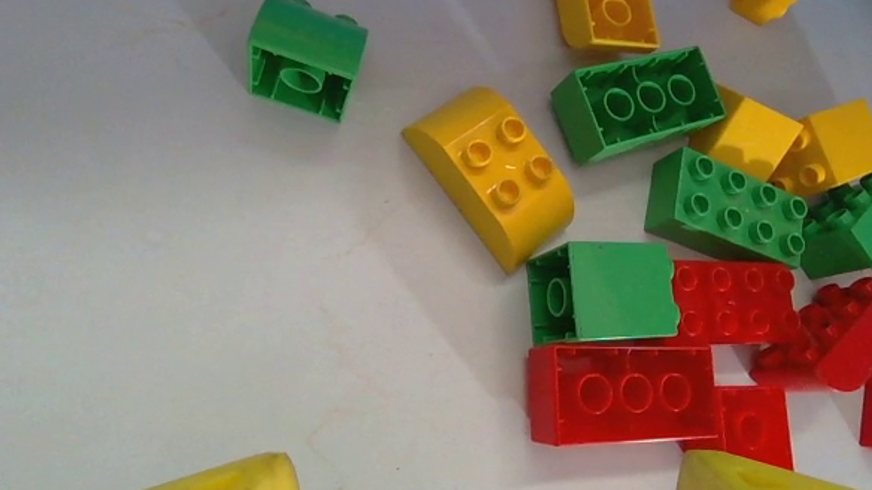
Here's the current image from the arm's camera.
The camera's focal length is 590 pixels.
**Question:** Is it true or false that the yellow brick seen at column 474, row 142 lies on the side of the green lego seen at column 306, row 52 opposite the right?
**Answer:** false

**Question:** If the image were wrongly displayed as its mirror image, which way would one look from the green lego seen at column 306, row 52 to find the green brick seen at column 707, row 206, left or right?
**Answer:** left

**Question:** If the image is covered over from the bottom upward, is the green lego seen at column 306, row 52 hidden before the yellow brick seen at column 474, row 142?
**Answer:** no

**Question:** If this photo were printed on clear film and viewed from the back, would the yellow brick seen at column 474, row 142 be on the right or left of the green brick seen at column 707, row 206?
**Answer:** right

